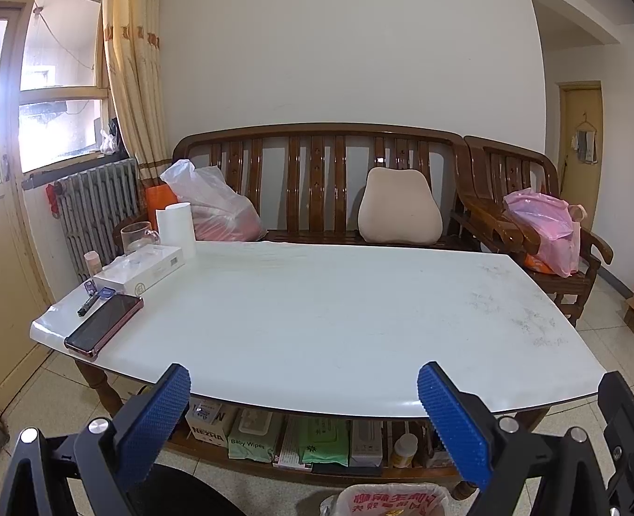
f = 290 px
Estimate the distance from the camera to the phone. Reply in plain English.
About 37.3cm.
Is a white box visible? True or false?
true
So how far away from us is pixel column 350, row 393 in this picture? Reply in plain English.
29.5cm.
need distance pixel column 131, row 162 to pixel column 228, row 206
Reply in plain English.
roughly 65.3cm
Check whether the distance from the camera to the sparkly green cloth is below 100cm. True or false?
I don't see a sparkly green cloth.
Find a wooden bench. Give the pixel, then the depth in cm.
column 321, row 185, 147.1cm
